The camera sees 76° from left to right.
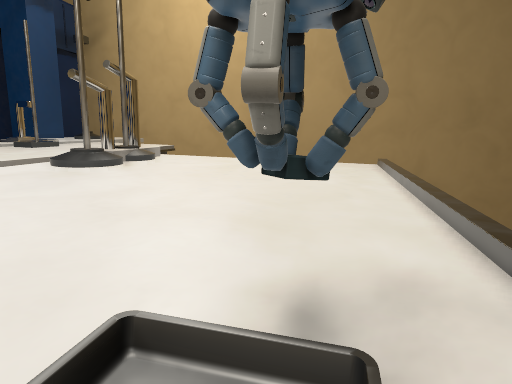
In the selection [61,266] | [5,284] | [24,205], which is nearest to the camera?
[5,284]

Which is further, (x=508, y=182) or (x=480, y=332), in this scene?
(x=508, y=182)

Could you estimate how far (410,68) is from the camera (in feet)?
11.64

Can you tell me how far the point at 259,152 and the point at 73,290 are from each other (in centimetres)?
23.3

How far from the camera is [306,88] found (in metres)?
3.83

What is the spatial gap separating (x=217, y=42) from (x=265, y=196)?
0.55 m

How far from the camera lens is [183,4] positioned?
399.2cm

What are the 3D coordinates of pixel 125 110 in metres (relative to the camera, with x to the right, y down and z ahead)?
(-0.596, -0.372, 1.501)

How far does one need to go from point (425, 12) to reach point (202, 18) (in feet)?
8.15

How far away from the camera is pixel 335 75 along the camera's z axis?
3736mm

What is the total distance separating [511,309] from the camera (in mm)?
300

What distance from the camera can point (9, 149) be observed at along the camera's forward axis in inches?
83.94

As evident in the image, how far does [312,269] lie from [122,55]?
1.44 meters

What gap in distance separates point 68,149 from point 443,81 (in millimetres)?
3620

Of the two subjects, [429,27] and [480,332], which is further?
[429,27]

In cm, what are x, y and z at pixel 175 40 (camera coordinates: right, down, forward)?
(-100.3, -188.8, 409.5)

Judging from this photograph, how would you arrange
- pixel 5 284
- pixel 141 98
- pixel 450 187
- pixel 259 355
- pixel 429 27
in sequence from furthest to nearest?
pixel 141 98, pixel 450 187, pixel 429 27, pixel 5 284, pixel 259 355

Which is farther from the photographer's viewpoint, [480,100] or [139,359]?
[480,100]

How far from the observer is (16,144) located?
233.9 cm

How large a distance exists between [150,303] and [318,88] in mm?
3830

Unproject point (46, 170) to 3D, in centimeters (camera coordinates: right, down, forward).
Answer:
(-70.0, -7.2, 109.8)

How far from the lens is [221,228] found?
518mm

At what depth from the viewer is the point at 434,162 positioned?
3.66 metres
